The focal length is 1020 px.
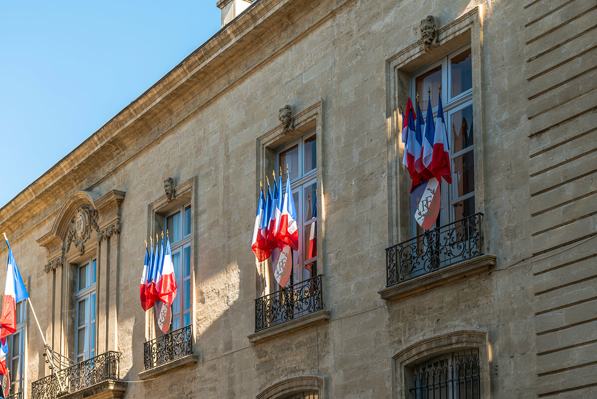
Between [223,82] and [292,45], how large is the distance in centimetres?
185

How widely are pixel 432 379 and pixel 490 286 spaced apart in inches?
51.1

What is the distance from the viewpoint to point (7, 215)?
22.0 meters

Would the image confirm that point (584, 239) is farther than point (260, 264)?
No

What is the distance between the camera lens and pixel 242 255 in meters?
13.9

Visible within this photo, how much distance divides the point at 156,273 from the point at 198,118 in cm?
247

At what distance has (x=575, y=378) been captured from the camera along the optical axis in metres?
8.70

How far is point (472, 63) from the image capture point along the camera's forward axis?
10555 mm

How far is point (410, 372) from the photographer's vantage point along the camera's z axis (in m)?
10.7

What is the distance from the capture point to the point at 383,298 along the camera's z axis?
1104 centimetres

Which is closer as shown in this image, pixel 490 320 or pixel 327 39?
pixel 490 320

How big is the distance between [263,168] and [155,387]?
3.90m

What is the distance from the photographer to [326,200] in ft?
40.8

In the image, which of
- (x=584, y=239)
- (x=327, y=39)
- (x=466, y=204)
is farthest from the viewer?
(x=327, y=39)

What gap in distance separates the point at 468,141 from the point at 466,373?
2.48 meters

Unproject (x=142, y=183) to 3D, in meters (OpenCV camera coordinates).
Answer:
(-2.59, -0.26, 16.97)

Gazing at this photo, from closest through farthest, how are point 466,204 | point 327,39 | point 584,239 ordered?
point 584,239 → point 466,204 → point 327,39

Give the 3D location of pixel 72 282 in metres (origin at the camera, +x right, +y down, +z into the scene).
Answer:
(-4.20, 1.54, 18.98)

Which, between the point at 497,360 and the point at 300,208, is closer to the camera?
the point at 497,360

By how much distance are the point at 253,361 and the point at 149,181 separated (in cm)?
469

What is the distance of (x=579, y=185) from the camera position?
29.7 ft

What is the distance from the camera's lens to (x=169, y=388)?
1497 cm

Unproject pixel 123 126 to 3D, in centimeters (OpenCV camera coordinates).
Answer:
(-297, -124, 1736)
